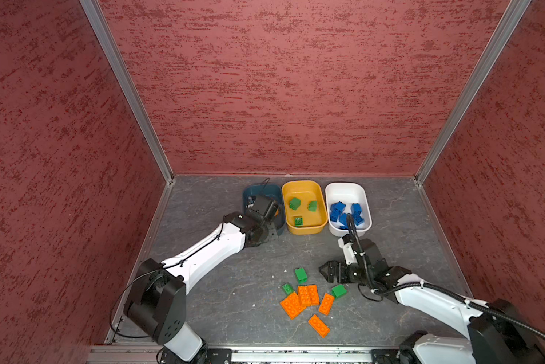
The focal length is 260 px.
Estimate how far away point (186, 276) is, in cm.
46.5
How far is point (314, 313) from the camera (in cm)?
85.0
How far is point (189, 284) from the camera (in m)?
0.477
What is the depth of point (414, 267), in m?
0.963
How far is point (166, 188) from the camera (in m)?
1.260
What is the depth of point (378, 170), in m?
1.251
